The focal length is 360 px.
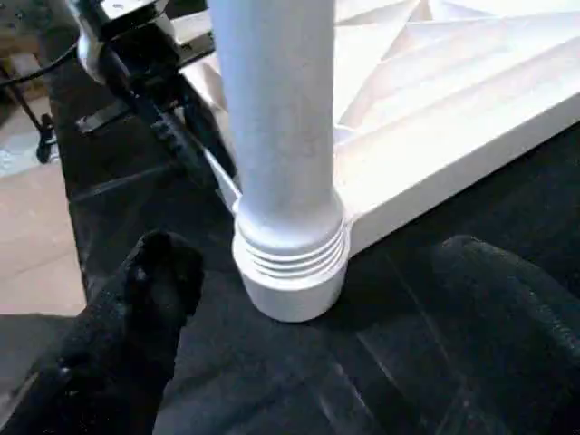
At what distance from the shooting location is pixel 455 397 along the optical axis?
0.500 ft

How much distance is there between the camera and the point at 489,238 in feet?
0.694

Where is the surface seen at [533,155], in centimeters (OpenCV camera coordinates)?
(17.8, -4.8, 25.9)

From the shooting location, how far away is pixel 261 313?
18.6 centimetres

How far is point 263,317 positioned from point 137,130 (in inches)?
8.87

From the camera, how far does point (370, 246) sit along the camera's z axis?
21.3 centimetres

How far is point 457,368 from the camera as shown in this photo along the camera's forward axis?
16.1cm

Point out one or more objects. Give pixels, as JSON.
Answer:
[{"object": "threaded socket", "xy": [290, 263]}]

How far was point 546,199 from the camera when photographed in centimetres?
22.9

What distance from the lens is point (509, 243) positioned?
0.209 meters

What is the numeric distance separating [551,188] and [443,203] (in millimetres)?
74

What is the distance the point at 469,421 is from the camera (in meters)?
0.146

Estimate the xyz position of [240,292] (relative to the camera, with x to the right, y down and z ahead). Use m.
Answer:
(-0.027, 0.039, 0.195)
